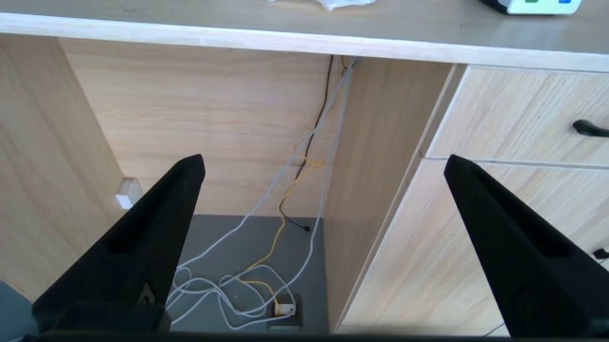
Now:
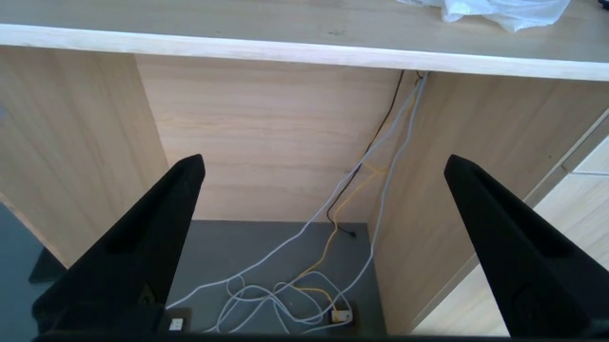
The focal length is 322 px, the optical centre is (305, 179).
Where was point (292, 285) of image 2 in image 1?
[239, 278]
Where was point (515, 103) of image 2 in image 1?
[398, 88]
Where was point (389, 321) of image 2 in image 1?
[331, 315]
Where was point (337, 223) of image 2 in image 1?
[292, 218]
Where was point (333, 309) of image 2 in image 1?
[275, 302]
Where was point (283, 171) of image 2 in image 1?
[229, 163]
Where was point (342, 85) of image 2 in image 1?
[273, 76]
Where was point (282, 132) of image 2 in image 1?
[221, 124]
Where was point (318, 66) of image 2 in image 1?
[245, 57]
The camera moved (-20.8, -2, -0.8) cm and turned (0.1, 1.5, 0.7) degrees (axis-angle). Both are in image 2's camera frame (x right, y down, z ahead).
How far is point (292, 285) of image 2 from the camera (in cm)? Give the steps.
In image 1: (239, 278)
Lens distortion: small
Corrected for the turn = (239, 278) rotated by (-0.1, -1.5, -0.7) degrees = (231, 280)
Shift in x = 231 - 292 = -61 px
Pixels from centre = 231 - 305 = -74 px
Depth = (focal length * move right - pixels from centre * move ahead) / shift = (322 * (-20.8) - (-74) * (-0.8)) / (-61) = (-6697.6 - 59.2) / (-61) = -6756.8 / (-61) = 110.8 cm
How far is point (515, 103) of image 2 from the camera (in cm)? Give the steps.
In image 1: (398, 88)
Lens distortion: small
Corrected for the turn = (398, 88) rotated by (-0.1, -1.5, -0.7) degrees = (388, 88)
Shift in x = 388 - 515 = -127 px
Pixels from centre = 388 - 305 = 83 px
Depth = (focal length * move right - pixels from centre * move ahead) / shift = (322 * (-20.8) - 83 * (-0.8)) / (-127) = (-6697.6 - (-66.4)) / (-127) = -6631.2 / (-127) = 52.2 cm
